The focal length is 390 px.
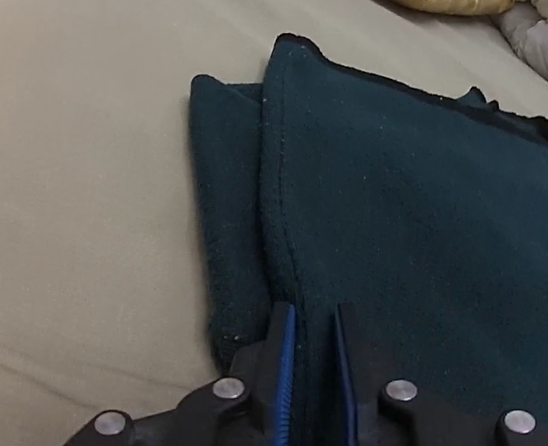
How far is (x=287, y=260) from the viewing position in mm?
133

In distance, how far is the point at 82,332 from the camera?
11.4 cm

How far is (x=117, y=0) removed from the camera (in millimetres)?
251

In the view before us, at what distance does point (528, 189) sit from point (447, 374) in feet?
0.489

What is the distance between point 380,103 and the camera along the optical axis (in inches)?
8.54

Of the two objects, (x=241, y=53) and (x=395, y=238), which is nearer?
(x=395, y=238)

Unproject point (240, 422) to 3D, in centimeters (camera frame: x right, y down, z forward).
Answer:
(-0.8, 4.1, 7.4)

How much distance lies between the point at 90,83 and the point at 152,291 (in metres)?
0.127

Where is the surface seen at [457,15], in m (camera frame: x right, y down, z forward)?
(0.276, -0.320, 0.492)

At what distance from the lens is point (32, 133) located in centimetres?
15.6

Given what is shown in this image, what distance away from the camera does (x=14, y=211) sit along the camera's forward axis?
0.432 feet

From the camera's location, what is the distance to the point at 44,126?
6.33 inches

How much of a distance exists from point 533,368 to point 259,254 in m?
0.132

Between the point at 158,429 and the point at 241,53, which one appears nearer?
the point at 158,429

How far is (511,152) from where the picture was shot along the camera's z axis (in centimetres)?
23.6

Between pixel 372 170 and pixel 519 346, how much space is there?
0.107 meters

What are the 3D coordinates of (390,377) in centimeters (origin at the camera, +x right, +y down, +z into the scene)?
(2.7, 3.7, 8.5)

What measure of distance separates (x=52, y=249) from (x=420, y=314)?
0.142 metres

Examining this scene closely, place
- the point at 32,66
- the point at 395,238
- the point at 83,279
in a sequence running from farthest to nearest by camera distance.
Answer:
1. the point at 32,66
2. the point at 395,238
3. the point at 83,279

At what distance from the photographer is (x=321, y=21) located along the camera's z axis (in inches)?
12.07

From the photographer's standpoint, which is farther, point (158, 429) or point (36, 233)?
point (36, 233)

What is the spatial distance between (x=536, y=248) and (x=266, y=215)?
151mm

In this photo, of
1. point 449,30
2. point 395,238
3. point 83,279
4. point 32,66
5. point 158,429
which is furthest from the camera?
point 449,30
